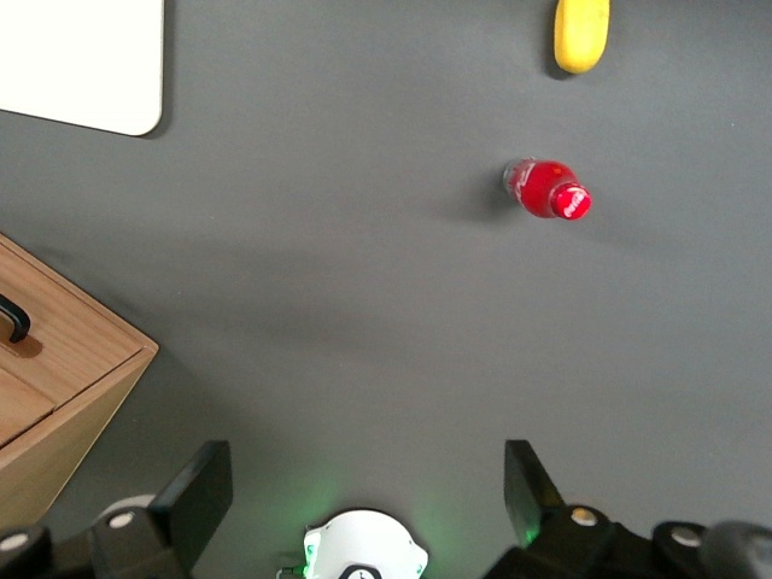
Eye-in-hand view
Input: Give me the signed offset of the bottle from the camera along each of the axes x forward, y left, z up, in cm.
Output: (38.3, -12.5, 8.6)
